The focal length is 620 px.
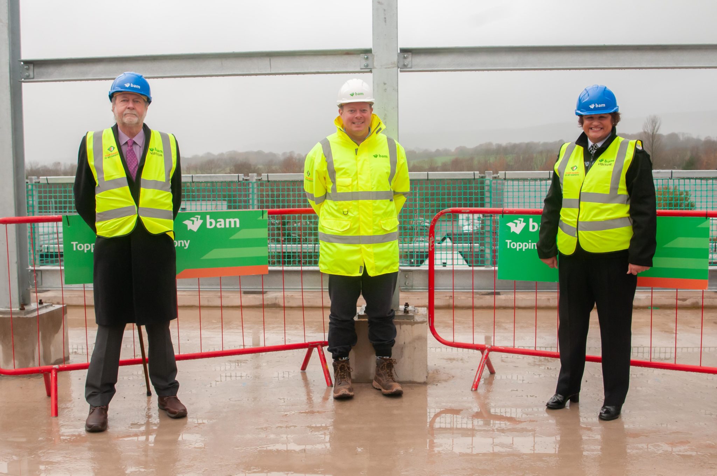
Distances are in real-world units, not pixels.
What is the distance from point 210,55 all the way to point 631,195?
339 cm

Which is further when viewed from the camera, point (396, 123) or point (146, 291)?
point (396, 123)

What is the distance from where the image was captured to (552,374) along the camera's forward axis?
16.9 ft

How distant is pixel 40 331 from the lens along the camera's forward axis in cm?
522

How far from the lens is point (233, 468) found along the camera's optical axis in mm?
3439

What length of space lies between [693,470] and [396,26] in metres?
3.60

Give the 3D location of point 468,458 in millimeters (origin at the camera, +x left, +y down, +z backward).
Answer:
(-637, 1272, -3545)

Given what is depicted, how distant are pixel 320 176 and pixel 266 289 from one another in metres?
4.84

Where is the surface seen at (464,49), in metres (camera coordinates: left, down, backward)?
(-0.85, -1.50, -4.92)

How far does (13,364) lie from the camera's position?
5.12 m

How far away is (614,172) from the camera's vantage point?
392cm

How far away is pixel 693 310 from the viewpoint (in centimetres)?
796

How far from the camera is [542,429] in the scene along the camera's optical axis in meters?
3.96

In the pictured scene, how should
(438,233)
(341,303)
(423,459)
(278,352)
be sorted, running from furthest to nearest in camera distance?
(438,233) > (278,352) > (341,303) > (423,459)

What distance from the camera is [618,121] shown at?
4.07 metres

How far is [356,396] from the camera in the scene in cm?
459

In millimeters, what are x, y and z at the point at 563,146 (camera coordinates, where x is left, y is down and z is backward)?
(-1427, -640, -4281)

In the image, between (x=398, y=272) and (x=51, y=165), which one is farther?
(x=51, y=165)

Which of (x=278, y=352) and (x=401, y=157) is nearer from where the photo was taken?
(x=401, y=157)

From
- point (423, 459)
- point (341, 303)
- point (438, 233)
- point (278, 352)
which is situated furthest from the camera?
point (438, 233)

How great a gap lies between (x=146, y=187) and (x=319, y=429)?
193 cm

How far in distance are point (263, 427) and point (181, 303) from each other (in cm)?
486

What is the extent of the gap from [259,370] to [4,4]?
3.69 metres
